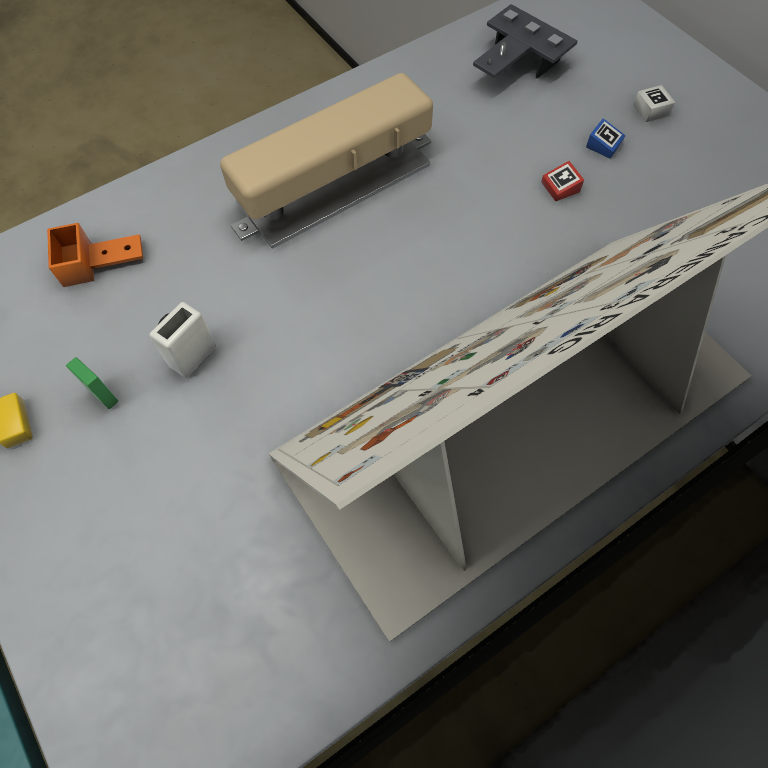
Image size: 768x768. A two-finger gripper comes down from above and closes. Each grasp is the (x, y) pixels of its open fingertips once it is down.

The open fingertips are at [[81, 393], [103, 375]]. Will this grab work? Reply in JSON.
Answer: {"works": true}

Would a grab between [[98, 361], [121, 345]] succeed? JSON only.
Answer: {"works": false, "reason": "misses"}

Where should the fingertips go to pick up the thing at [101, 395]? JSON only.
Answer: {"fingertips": [[80, 399], [110, 373]]}

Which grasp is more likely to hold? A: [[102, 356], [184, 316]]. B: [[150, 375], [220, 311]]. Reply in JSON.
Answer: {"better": "B", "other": "finger_hits_object"}

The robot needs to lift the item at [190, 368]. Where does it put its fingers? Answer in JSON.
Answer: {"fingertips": [[165, 370], [205, 315]]}

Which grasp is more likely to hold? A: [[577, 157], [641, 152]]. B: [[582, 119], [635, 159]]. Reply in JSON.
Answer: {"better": "B", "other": "slips"}

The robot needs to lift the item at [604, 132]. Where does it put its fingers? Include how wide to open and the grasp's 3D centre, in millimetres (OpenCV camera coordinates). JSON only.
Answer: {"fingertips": [[584, 132], [626, 152]], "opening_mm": 55, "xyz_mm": [257, -280, 768]}

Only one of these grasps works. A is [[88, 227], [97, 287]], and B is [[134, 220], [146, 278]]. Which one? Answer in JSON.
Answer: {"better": "A", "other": "off_balance"}

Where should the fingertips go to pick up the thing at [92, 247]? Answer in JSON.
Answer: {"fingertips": [[74, 289], [94, 233]]}

